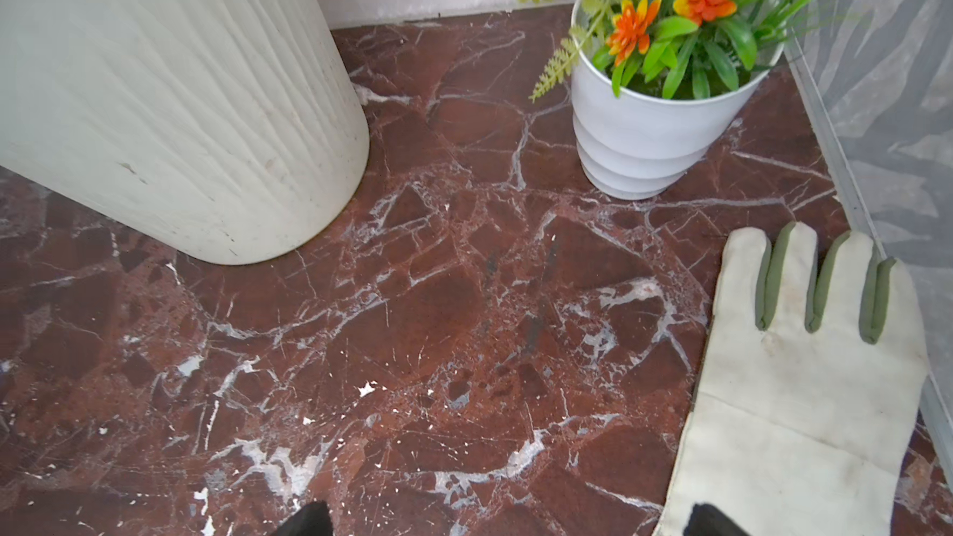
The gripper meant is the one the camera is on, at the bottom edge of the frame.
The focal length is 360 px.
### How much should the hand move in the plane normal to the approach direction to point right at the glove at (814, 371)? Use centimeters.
22.0 cm right, 6.1 cm down

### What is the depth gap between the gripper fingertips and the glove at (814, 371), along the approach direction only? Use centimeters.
~14.6 cm

